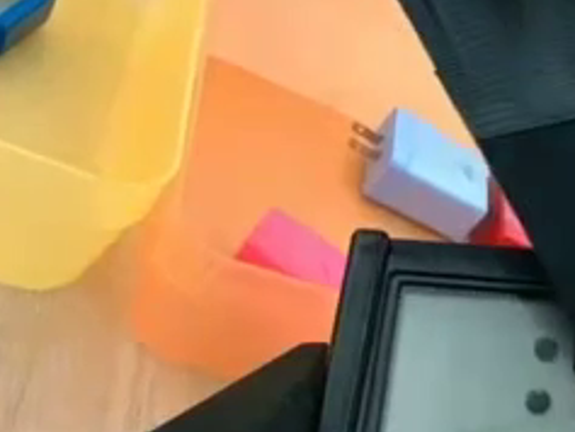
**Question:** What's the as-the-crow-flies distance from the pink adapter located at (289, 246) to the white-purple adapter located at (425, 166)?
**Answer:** Looks like 10.9 centimeters.

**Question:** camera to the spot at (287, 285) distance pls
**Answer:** Approximately 25.0 centimeters.

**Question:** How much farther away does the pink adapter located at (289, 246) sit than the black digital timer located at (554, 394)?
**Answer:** The gap is 19.6 centimeters.

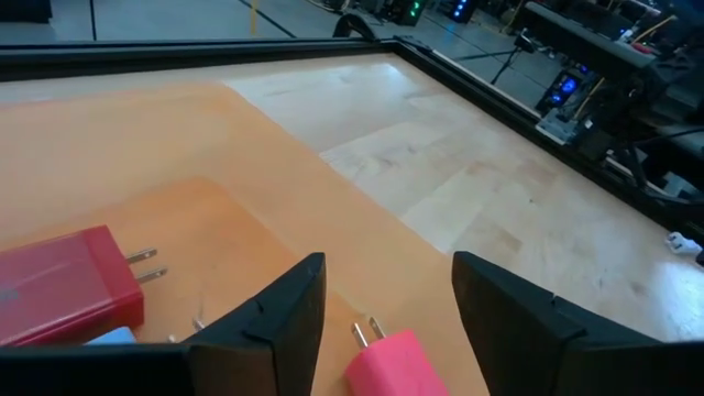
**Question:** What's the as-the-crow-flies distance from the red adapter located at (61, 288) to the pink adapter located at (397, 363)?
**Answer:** Looks like 14.1 centimeters.

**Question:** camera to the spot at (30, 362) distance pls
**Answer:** Approximately 3.5 centimeters.

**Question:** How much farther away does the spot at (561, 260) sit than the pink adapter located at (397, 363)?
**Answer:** The gap is 18.1 centimeters.

